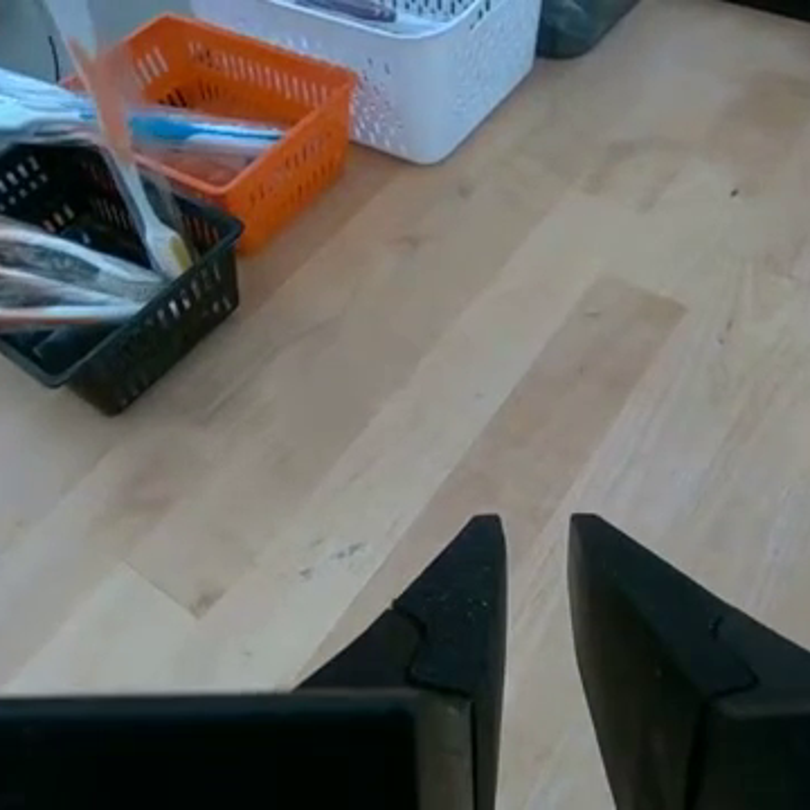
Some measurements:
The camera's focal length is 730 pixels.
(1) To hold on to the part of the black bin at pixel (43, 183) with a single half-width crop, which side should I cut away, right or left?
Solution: right
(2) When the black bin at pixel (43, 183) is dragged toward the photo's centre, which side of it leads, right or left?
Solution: right
